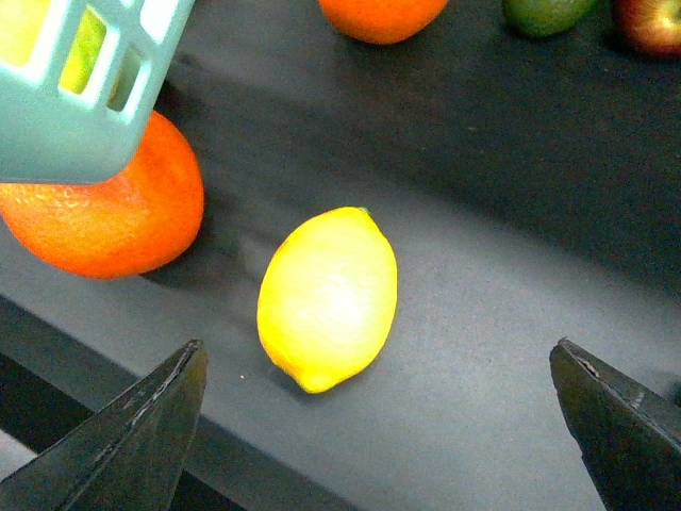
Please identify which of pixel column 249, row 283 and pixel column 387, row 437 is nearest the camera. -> pixel column 387, row 437
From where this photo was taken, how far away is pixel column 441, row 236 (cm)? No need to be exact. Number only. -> 24
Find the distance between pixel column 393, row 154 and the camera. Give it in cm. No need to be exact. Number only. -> 26
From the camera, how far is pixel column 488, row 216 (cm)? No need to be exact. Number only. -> 25
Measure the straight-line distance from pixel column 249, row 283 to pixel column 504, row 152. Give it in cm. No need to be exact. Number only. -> 17
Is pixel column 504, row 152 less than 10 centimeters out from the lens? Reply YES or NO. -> NO
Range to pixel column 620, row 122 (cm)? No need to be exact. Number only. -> 26
